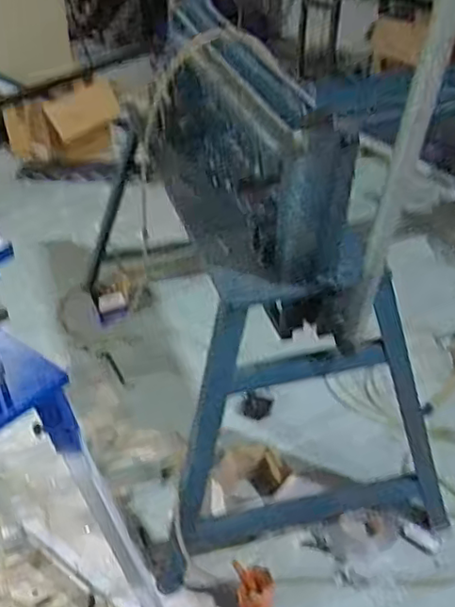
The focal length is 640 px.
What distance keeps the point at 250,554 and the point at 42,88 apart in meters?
2.142

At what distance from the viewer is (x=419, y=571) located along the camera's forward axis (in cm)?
123.5

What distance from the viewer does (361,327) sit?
108.0 cm

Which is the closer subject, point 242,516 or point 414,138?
point 414,138

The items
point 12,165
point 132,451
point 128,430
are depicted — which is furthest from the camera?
point 12,165

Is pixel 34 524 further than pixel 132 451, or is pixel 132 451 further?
pixel 132 451

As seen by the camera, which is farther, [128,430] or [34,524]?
[128,430]

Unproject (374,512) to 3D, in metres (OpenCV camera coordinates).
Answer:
(0.307, 0.438, 1.331)

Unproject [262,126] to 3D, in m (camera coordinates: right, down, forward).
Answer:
(0.049, -0.270, 1.071)

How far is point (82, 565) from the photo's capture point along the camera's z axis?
1.131 meters

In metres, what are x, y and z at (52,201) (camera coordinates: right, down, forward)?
(-0.680, -0.390, 2.493)

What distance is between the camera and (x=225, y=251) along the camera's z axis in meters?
1.160

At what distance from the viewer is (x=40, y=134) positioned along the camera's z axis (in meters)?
2.605

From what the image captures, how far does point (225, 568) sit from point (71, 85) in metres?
2.204

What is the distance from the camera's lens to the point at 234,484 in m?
1.376

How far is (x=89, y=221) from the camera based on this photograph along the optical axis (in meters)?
2.289

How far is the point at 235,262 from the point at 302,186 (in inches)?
8.38

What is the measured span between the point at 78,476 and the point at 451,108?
2.119m

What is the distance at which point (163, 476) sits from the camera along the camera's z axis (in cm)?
142.2

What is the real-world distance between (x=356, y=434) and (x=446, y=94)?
4.802 feet

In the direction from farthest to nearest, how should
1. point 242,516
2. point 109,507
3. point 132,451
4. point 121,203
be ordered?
point 121,203
point 132,451
point 242,516
point 109,507

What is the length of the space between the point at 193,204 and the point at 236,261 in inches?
5.30

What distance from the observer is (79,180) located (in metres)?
2.582
